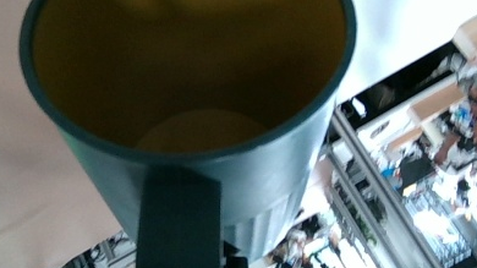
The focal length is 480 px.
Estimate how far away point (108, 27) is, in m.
0.150
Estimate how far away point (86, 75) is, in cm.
14.8
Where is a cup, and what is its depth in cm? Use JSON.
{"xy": [236, 179], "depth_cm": 10.5}
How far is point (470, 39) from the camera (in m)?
1.481
